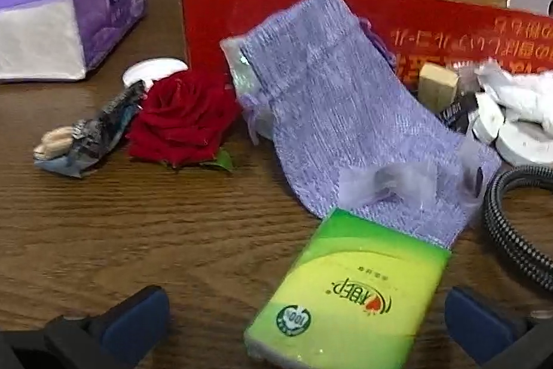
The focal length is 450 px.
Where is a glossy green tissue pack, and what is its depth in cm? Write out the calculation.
Location: (348, 311)
Edges: (284, 277), (415, 335)
Apparent size = sqrt((415 - 284)^2 + (335 - 277)^2) = 143 px
Real size ≈ 4.7 cm
Distance = focal length * real size / apparent size = 450 * 4.7 / 143 = 14.8 cm
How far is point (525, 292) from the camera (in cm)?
16.6
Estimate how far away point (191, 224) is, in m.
0.19
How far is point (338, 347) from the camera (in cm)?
12.7
